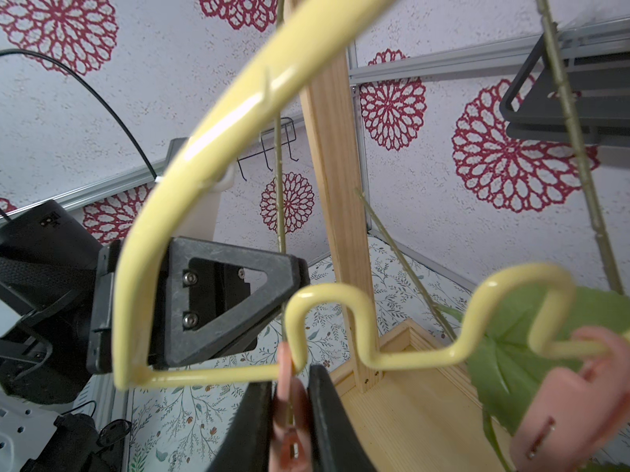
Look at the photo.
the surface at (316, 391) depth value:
8 cm
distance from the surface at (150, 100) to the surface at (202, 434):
60 cm
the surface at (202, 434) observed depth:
45 cm
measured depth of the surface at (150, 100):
50 cm
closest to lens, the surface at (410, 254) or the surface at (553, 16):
the surface at (553, 16)
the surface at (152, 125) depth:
52 cm
